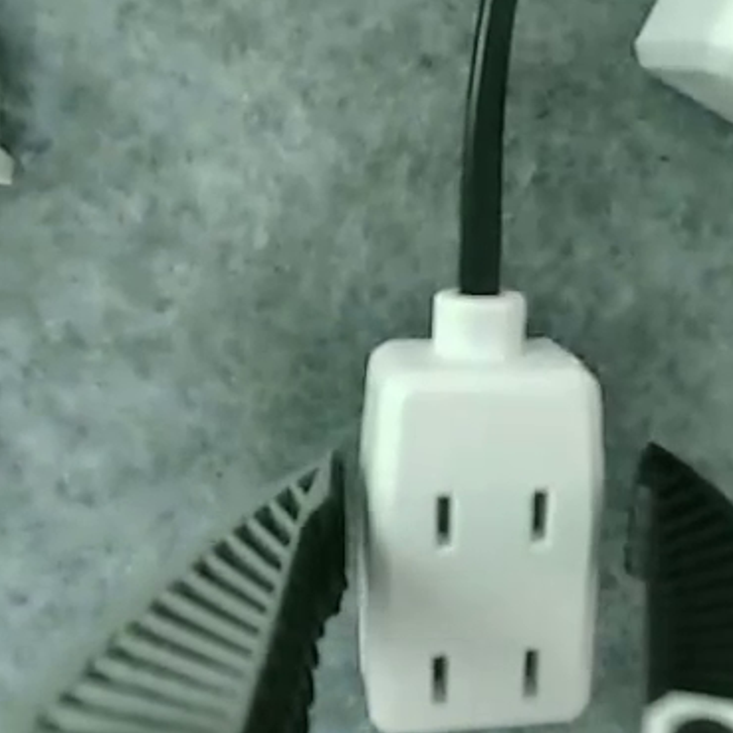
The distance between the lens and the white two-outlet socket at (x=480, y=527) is 110 millimeters.
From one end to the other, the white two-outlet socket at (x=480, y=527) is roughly 56 millimeters.
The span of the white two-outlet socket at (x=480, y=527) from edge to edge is 29 millimeters.
